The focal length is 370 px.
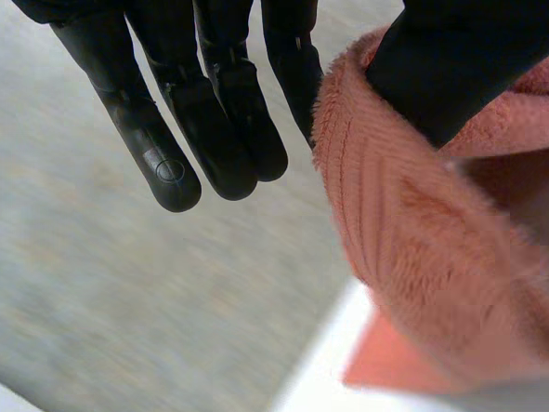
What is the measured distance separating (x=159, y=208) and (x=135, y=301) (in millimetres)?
142

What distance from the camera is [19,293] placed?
526 millimetres

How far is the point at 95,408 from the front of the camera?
0.52 m

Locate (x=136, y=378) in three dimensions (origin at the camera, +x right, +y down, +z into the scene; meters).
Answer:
(-0.203, 0.252, 0.530)

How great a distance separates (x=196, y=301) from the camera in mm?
544

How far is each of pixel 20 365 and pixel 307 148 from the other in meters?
0.53

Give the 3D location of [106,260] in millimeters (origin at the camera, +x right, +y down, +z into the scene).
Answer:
(-250, 81, 538)

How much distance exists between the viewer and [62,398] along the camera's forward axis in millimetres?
520

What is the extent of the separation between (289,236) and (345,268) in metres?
0.10

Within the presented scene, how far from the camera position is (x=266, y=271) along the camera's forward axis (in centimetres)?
55.5

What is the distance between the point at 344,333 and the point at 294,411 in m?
0.12

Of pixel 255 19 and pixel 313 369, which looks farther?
pixel 255 19

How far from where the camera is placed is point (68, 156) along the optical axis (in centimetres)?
54.5

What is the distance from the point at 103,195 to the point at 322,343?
1.281 ft

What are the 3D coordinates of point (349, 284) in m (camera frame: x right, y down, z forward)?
(0.115, 0.120, 0.562)

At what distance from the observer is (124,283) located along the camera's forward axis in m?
0.54

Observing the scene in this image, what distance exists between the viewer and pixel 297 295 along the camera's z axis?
1.825 feet

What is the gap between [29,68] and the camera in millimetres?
549

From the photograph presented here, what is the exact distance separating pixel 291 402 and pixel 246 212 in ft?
0.91
